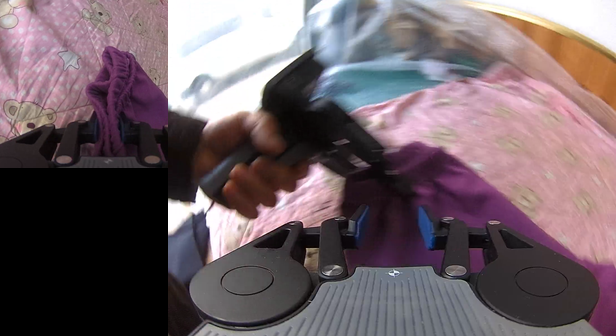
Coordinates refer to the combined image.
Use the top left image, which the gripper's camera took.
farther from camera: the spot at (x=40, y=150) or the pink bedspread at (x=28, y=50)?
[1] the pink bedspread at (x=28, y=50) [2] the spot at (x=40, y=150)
1
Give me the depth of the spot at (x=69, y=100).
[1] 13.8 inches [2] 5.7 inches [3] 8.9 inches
2
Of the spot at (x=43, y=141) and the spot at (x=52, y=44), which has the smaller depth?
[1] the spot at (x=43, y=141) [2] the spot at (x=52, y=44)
1
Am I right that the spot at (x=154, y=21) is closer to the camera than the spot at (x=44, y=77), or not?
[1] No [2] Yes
1
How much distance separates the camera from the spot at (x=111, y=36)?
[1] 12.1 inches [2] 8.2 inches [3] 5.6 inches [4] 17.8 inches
2
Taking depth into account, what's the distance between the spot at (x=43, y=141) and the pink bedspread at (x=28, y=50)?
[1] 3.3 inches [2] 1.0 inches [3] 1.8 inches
1
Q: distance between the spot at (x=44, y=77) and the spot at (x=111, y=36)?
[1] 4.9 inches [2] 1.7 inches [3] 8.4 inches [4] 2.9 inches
1
